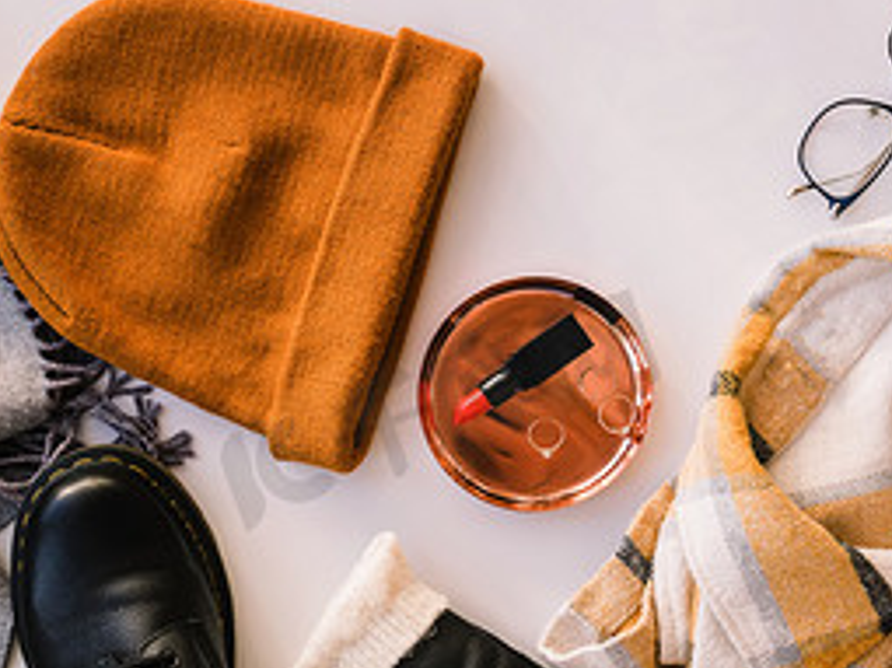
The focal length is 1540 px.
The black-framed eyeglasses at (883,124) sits 729 mm from the camera.
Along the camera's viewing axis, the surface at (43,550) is 743 mm out.
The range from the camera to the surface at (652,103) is 735 mm.
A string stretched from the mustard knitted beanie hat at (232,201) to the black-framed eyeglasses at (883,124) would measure 310 mm.
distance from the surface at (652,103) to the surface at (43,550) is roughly 363 mm
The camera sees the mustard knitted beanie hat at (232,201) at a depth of 723 mm.
